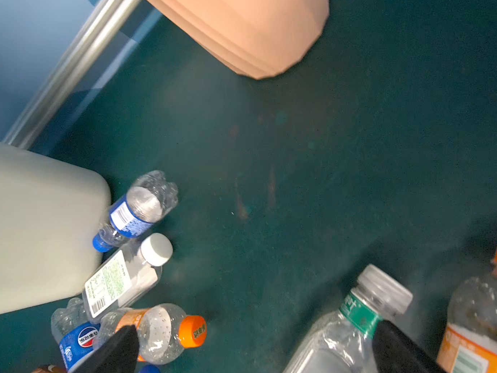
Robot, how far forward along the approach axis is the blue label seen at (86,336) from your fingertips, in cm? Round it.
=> I'd say 17 centimetres.
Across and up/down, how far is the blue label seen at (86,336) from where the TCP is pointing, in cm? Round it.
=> Go 23 centimetres to the left and 23 centimetres down.
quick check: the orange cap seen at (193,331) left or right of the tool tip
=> Hmm, left.
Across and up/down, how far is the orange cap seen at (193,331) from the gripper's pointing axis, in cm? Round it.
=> To center the orange cap seen at (193,331) on the tool axis, the gripper moves 6 centimetres to the left and 16 centimetres down.
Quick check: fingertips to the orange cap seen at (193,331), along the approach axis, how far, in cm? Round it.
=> 12 centimetres along the approach axis.
